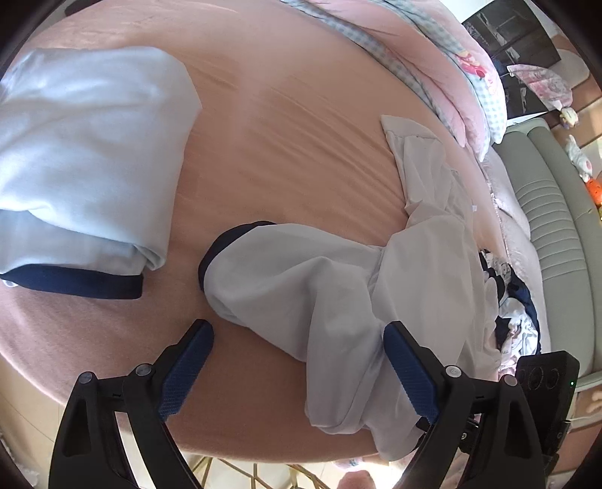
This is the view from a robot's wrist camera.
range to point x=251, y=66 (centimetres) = 19.9
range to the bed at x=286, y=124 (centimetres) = 18.8
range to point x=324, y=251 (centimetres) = 12.8
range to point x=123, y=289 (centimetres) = 8.1
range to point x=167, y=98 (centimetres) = 8.4
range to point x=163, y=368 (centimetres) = 6.8
